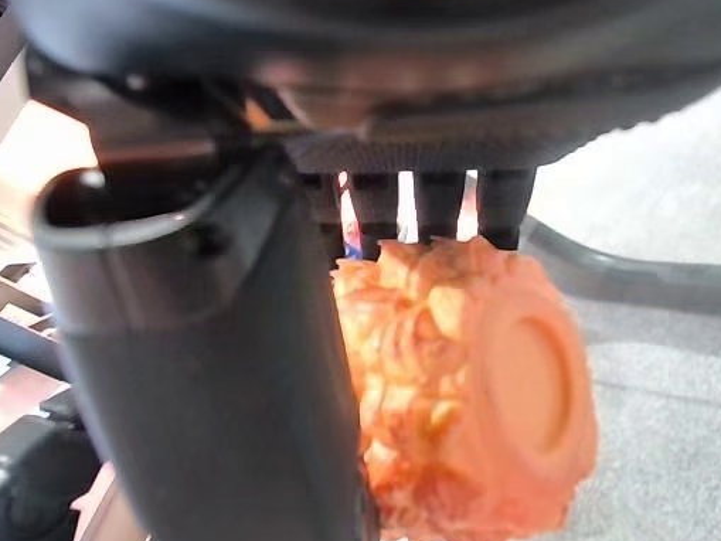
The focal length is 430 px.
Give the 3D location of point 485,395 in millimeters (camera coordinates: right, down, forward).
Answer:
(27, 27, 89)

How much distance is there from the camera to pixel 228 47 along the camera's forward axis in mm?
49

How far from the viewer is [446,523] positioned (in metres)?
0.087

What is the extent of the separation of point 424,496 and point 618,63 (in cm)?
8.3

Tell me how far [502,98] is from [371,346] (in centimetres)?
6.0

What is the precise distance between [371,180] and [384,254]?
0.020 metres

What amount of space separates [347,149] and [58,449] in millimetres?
144

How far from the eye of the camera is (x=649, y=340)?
0.538 metres

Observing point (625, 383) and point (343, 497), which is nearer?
point (343, 497)

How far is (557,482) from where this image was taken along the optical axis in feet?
0.308

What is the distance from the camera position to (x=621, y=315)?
597 mm

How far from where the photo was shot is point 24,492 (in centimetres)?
13.7

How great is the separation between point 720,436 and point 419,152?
53.5 centimetres

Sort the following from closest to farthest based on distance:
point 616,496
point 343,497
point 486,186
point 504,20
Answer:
point 504,20 → point 343,497 → point 486,186 → point 616,496

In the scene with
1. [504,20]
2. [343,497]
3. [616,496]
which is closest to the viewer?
[504,20]

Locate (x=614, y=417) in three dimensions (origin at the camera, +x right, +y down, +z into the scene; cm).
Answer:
(32.9, 19.0, 52.5)

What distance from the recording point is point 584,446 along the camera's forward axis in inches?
3.91

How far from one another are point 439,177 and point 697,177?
2.325 feet

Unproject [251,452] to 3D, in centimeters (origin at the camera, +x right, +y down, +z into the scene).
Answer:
(-1.4, 2.4, 5.6)

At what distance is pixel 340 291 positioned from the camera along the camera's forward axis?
0.113 meters

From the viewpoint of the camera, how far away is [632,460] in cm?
47.4

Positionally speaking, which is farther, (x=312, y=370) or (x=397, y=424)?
(x=397, y=424)

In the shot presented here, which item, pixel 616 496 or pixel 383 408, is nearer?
pixel 383 408
